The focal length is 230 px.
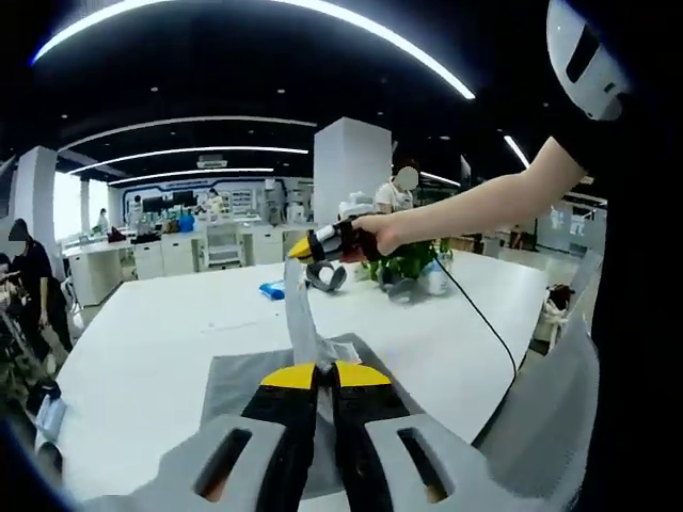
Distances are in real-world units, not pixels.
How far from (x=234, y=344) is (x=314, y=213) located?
156.98 inches

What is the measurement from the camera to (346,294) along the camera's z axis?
0.82 m

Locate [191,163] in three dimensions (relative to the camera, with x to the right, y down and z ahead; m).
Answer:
(-3.825, -2.582, 4.833)

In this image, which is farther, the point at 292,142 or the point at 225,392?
the point at 292,142

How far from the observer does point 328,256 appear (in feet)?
1.35

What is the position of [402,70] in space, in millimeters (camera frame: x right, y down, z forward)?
(863, -2327, 1959)

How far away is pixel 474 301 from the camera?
2.377 ft

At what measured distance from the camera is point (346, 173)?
346.4 cm

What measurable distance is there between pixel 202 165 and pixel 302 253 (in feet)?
20.57

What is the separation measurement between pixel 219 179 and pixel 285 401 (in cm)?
648.3

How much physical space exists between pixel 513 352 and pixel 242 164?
658.9 centimetres

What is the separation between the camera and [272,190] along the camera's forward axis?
539.8 cm

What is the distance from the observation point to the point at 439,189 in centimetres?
516.9

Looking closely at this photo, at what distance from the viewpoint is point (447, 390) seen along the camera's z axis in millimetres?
332

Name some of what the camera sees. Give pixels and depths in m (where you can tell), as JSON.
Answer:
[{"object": "grey towel", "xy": [228, 379], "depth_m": 0.359}, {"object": "green plant", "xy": [411, 261], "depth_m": 0.783}, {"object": "white table", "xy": [149, 331], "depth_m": 0.458}, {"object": "black cable", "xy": [480, 314]}, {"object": "blue wipes pack", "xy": [273, 289], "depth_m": 0.770}]

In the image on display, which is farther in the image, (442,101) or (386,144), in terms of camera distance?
(386,144)

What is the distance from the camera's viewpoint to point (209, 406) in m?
0.28

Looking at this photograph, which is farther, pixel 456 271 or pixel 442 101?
pixel 442 101
